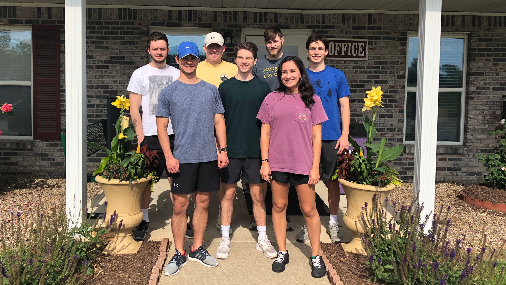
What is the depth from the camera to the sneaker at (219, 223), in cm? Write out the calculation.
Edges: (218, 214), (230, 234)
Physical size across the line of sight ≈ 24.2 cm
Size in the image = √((230 − 218)² + (234 − 214)²) = 23 px
Focal length ≈ 370 px
Depth = focal length × physical size ÷ size in the image = 370 × 24.2 ÷ 23 = 389.3 cm
